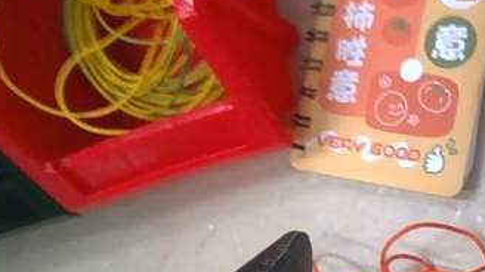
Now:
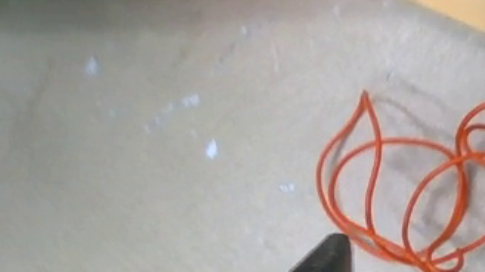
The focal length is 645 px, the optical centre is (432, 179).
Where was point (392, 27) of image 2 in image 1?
[321, 197]
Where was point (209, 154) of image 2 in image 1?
out of view
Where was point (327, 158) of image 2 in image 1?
out of view
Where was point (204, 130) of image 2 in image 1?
out of view
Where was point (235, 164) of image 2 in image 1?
out of view
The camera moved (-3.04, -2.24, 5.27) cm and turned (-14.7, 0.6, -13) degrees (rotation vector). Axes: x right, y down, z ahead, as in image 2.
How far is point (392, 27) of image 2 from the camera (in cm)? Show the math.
In image 1: (321, 197)
Lens distortion: small
Corrected for the turn = (321, 197) rotated by (14.7, -0.6, 13) degrees = (328, 3)
Shift in x = 328 − 392 = -64 px
Pixels from centre = 328 − 432 = -104 px
Depth = (focal length × move right − pixels from centre × move ahead) ÷ shift = (645 × (-3.04) − (-104) × 5.27) ÷ (-64) = (-1960.8 − (-548.08)) ÷ (-64) = -1412.72 ÷ (-64) = 22.1 cm
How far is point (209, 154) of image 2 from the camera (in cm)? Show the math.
In image 1: out of view, so can't triangulate
Estimated depth ≈ 25.3 cm
